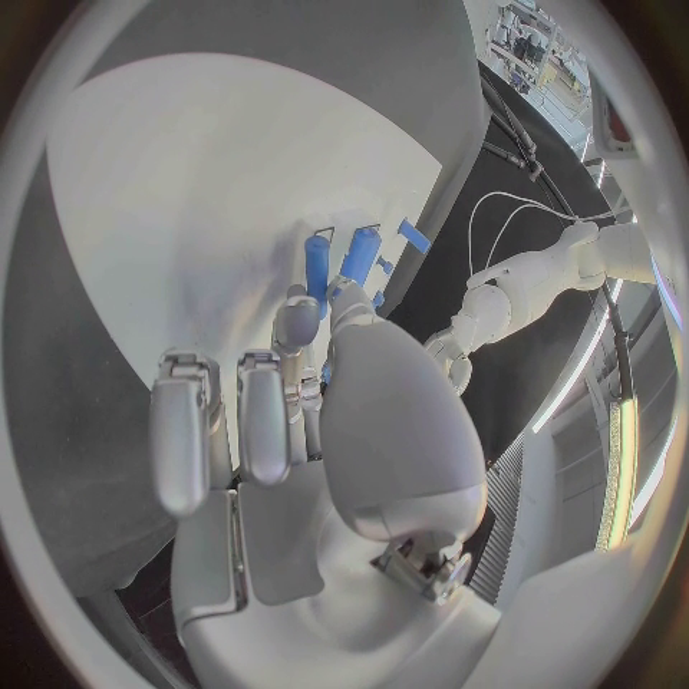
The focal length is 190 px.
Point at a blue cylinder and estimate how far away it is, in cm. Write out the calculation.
Position in the image: (365, 244)
Endpoints: (349, 249), (375, 259)
Size in pixels = √((375 - 349)² + (259 - 249)²) = 28 px
Real size ≈ 2.2 cm
Depth = focal length × real size / size in pixels = 190 × 2.2 / 28 = 14.9 cm
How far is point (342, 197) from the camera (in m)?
0.125
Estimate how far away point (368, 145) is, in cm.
10.9
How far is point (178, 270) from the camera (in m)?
0.066
